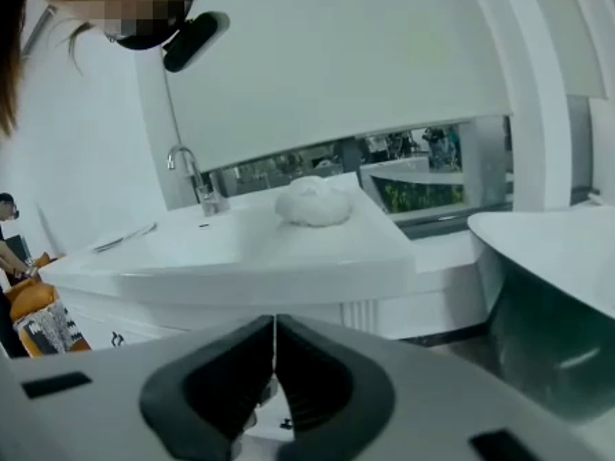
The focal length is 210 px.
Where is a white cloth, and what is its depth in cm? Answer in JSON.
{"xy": [314, 200], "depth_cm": 39.7}
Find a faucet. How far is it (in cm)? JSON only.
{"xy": [208, 200], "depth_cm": 70.0}
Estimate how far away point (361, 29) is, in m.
0.635
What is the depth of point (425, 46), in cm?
59.7
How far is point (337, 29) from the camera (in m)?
0.654
